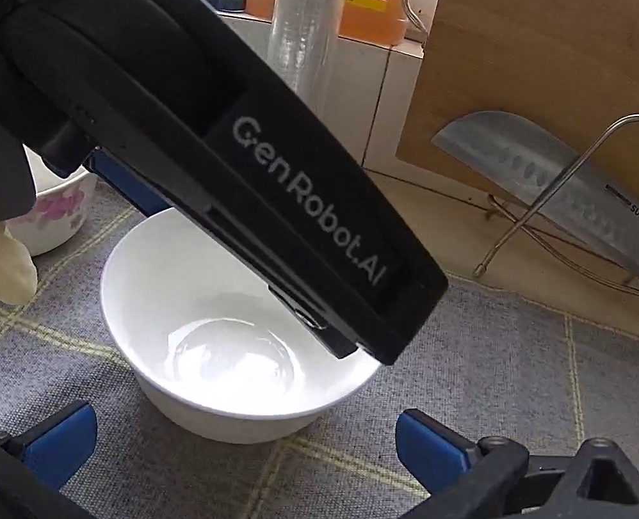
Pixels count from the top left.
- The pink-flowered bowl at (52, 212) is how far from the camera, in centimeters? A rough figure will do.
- Around 21 cm.
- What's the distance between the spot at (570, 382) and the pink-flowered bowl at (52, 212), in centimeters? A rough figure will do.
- About 30 cm, straight-line.
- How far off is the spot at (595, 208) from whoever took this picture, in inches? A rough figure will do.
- Its depth is about 11 in.
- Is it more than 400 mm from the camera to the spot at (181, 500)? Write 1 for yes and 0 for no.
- 0
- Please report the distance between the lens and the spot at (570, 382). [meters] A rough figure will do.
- Roughly 0.25 m from the viewpoint.
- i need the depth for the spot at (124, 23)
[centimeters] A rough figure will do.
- 5 cm, roughly.
